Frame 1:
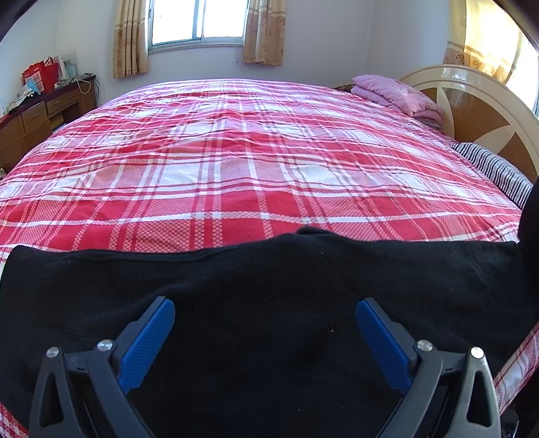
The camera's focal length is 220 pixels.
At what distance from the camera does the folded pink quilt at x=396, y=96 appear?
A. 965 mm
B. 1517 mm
A. 965 mm
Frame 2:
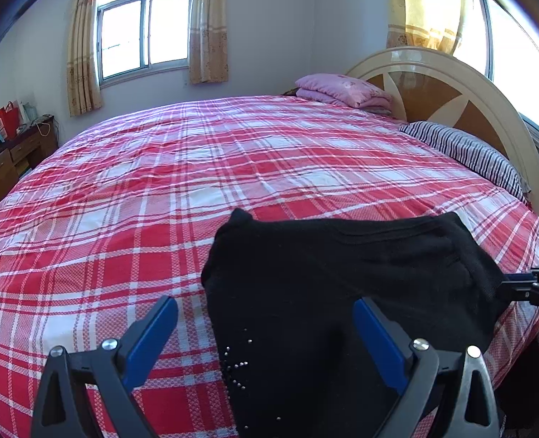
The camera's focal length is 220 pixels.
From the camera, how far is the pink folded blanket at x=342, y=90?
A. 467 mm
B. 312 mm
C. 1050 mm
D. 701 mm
C. 1050 mm
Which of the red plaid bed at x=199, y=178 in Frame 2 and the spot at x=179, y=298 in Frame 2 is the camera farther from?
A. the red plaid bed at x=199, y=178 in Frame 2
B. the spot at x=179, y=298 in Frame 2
A. the red plaid bed at x=199, y=178 in Frame 2
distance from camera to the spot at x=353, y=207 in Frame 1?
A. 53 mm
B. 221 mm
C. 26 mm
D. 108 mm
B. 221 mm
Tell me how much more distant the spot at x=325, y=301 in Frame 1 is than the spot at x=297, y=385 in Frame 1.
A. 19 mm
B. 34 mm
B. 34 mm
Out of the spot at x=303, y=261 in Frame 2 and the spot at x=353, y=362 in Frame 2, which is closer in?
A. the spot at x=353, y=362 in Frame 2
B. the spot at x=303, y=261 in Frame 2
A. the spot at x=353, y=362 in Frame 2
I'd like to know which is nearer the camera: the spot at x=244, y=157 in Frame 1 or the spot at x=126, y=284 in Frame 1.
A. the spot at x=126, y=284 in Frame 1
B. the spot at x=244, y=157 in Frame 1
A. the spot at x=126, y=284 in Frame 1
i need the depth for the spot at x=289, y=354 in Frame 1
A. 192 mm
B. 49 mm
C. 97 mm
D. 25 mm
C. 97 mm
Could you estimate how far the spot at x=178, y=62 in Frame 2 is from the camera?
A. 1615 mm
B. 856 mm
A. 1615 mm
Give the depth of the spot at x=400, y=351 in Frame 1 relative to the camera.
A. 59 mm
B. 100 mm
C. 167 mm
A. 59 mm
